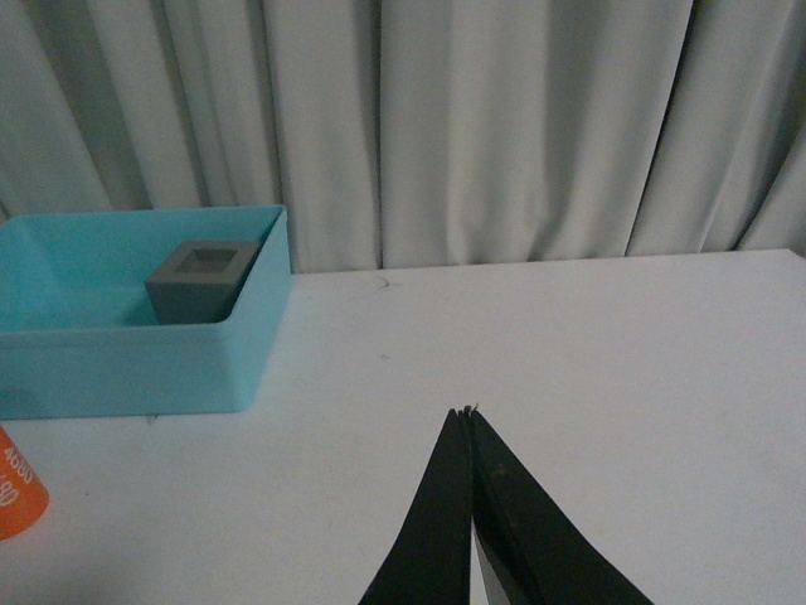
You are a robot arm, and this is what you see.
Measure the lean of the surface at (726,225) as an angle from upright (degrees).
3°

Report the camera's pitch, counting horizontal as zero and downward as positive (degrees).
34°

